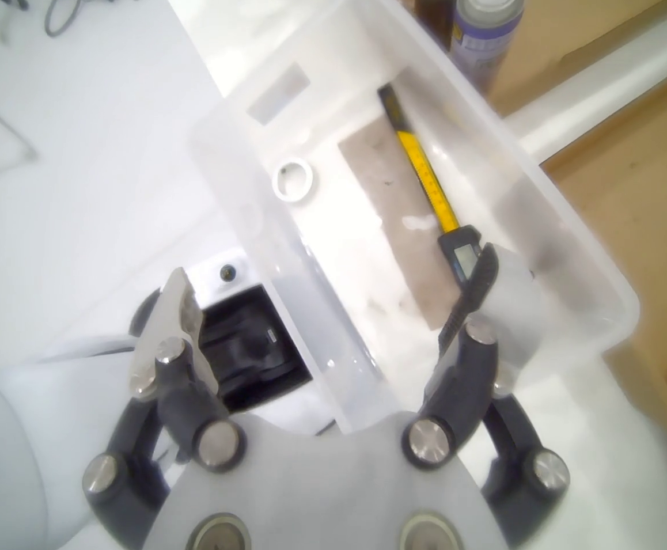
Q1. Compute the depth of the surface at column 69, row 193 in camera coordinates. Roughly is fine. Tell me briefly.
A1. Approximately 142 cm.

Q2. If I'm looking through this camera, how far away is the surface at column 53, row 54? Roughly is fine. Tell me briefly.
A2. Close to 150 cm.

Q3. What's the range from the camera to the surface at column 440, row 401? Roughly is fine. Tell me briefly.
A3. 7 cm from the camera.

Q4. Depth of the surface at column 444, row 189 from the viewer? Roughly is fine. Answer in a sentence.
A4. It's 26 cm away.

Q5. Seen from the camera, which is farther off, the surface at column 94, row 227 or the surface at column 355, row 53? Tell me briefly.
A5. Farther: the surface at column 94, row 227

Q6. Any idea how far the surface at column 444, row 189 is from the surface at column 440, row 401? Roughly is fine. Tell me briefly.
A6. Approximately 23 cm.

